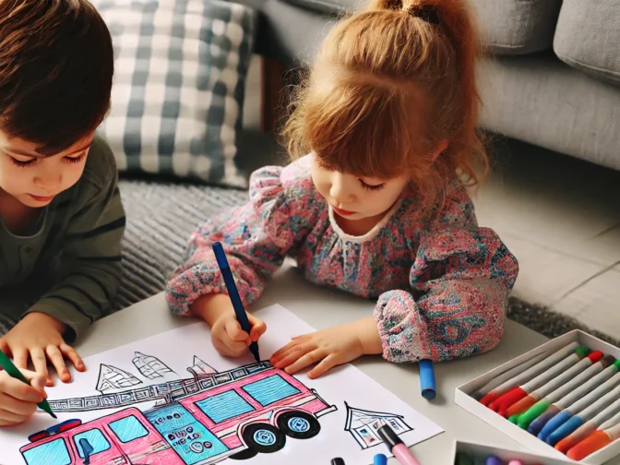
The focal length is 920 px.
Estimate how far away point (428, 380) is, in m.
0.854
